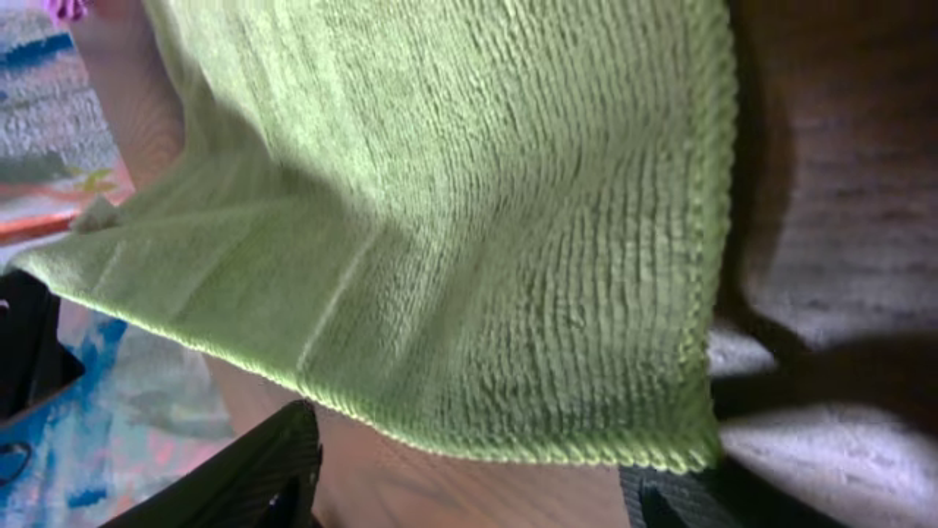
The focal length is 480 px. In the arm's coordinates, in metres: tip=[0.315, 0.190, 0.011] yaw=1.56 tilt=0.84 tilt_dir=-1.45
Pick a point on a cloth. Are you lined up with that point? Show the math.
Cloth: pixel (469, 220)
Spot straight below the gripper: (463, 436)
Error right in the image ≈ -0.022 m
Error up in the image ≈ 0.032 m
Image right, in the arm's axes = (cos(yaw), sin(yaw)) = (cos(1.56), sin(1.56)) = (0.011, 1.000)
Image up, in the arm's axes = (-sin(yaw), cos(yaw)) = (-1.000, 0.011)
Move = error right * image right + error up * image up = -0.022 * (0.011, 1.000) + 0.032 * (-1.000, 0.011) = (-0.032, -0.022) m
Goal = tip + move = (0.315, 0.190) + (-0.032, -0.022) = (0.283, 0.168) m
Length of the move = sqrt((-0.032)^2 + (-0.022)^2) = 0.039 m
Lined up (within 0.02 m)? 0.039 >= 0.02, so no
